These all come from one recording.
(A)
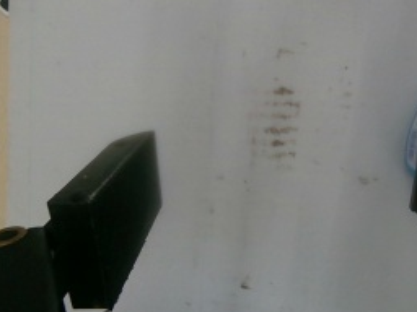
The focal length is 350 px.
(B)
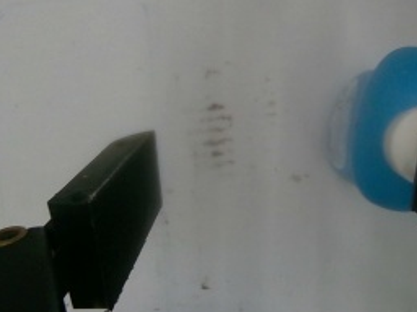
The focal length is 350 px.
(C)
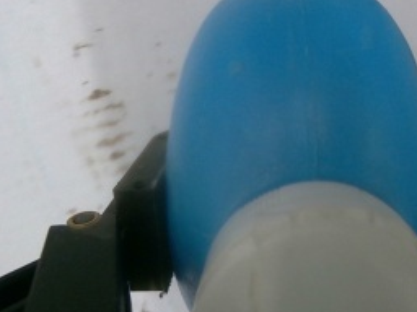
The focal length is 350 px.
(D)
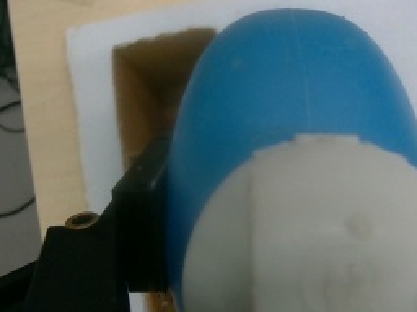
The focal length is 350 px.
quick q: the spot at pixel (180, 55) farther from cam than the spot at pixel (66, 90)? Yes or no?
No

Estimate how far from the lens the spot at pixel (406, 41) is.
0.435 m

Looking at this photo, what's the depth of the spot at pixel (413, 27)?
0.434 m

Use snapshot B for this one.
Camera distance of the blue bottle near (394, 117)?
0.145 m

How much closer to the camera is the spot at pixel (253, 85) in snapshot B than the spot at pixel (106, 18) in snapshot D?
0.176 m

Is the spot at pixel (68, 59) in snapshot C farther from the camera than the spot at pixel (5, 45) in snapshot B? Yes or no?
No

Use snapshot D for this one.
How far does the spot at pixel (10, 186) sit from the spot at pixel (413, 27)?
1.138 m

